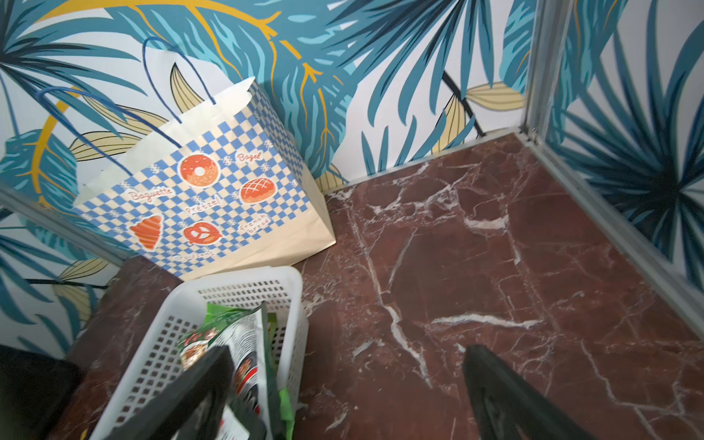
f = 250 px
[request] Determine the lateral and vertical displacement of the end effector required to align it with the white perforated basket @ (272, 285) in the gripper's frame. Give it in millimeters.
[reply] The alignment correction needed for the white perforated basket @ (272, 285) in gripper coordinates is 115mm to the left and 170mm down.
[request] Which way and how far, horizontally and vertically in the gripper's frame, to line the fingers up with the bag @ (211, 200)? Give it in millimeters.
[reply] To line the gripper up with the bag @ (211, 200) in its own frame, it should move 202mm to the left and 56mm down.
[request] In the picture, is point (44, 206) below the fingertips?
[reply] No.
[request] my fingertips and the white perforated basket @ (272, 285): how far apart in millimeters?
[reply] It measures 310mm.
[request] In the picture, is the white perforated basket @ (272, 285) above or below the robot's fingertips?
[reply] In the picture, the white perforated basket @ (272, 285) is above the robot's fingertips.
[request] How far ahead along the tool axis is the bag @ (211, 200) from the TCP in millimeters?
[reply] It's 273mm.
